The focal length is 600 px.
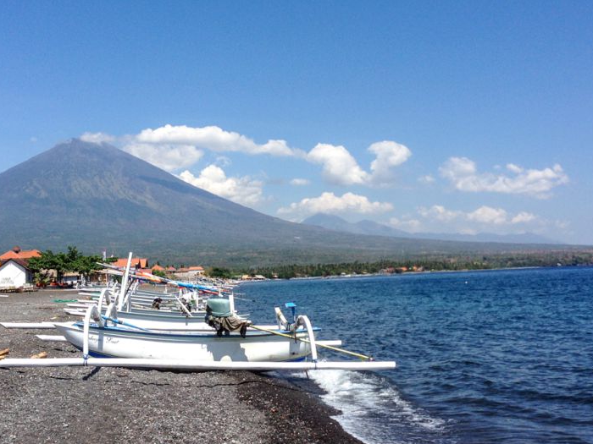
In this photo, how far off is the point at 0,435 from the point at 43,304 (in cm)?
2976

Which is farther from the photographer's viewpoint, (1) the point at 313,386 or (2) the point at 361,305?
(2) the point at 361,305

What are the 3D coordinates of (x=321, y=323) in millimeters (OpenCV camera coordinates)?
(1240, 5075, 30380)

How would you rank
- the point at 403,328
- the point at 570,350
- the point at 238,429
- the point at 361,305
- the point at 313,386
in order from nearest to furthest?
the point at 238,429
the point at 313,386
the point at 570,350
the point at 403,328
the point at 361,305

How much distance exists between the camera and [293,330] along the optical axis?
15.1 m

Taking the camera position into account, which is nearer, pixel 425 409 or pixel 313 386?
pixel 425 409

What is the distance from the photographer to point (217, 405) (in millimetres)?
10991

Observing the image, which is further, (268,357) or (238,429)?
(268,357)

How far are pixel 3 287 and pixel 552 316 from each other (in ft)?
144

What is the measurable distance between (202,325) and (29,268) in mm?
44721

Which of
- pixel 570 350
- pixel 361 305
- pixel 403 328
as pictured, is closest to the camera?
pixel 570 350

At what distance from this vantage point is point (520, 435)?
35.4 feet

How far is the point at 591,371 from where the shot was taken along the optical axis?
16693 millimetres

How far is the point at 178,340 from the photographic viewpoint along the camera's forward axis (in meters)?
14.4

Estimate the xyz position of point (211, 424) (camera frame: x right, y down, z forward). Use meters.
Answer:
(-1.32, 3.15, 9.44)

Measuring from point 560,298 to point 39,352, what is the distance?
42340mm

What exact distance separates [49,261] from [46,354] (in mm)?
48949

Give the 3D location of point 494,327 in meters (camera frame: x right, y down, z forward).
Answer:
(9.09, 4.86, 28.13)

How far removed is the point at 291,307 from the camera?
1627 cm

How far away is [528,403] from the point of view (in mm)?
13062

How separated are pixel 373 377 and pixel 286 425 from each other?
7.20 metres

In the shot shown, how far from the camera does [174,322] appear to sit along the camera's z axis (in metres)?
21.5

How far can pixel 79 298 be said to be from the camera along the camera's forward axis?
38107 millimetres
